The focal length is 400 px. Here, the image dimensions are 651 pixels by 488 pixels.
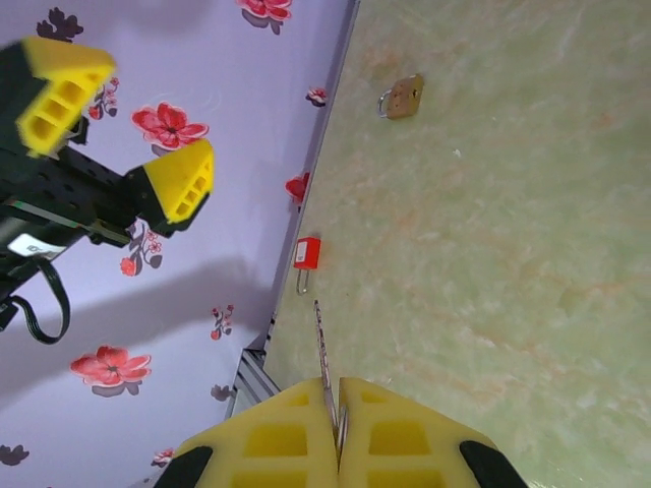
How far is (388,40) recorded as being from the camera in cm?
55.8

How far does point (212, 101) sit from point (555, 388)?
62.9 centimetres

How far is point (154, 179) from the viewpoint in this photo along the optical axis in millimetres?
301

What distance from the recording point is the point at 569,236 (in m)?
0.29

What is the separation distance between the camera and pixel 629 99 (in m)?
0.27

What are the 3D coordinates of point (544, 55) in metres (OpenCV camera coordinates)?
(0.186, -0.163, 0.337)

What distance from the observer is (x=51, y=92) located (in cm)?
19.3

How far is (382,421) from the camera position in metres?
0.07

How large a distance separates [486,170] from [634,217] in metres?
0.13

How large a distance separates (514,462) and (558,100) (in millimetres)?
281

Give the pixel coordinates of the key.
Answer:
(320, 351)

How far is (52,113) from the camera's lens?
20.0 cm

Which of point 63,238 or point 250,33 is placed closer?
point 63,238

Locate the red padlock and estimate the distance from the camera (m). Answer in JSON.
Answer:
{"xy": [306, 253], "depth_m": 0.582}

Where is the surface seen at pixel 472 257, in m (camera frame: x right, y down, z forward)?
(0.130, 0.012, 0.356)

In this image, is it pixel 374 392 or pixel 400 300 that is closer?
pixel 374 392

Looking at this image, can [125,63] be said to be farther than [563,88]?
Yes

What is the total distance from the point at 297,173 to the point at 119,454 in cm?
58.7

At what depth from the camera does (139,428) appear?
683 millimetres
